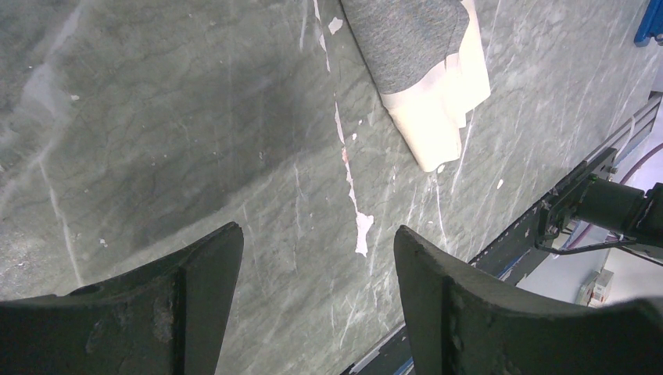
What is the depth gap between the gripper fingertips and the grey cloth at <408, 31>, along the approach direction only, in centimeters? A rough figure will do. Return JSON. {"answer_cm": 10}
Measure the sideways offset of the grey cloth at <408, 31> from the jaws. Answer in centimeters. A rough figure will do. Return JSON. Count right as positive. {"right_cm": 5}
